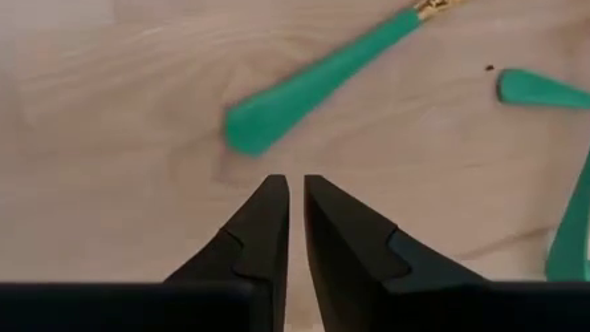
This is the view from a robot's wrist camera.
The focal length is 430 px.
Give me the fingertip distance to the knife at pixel column 395, row 29. (in mm) A rough figure will do. Answer in a sentence.
The fingertips are 114mm from the knife at pixel column 395, row 29.
